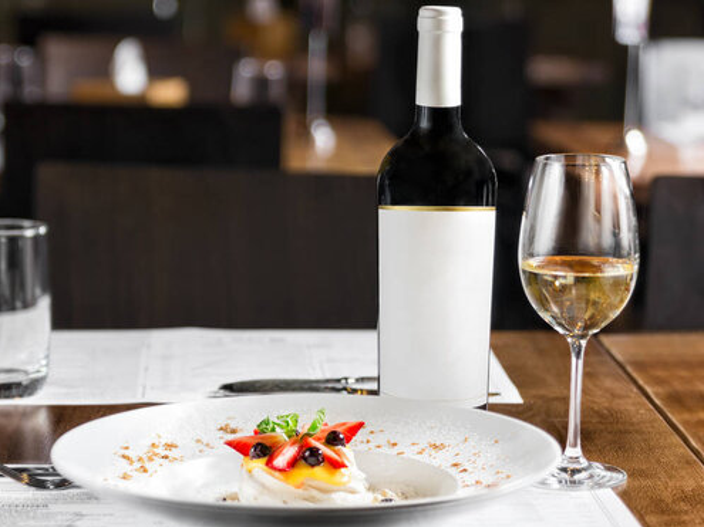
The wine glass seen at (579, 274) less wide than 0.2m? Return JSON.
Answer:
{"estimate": true}
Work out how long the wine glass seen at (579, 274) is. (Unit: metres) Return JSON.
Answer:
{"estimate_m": 0.21}
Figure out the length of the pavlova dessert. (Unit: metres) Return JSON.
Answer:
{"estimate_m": 0.10}
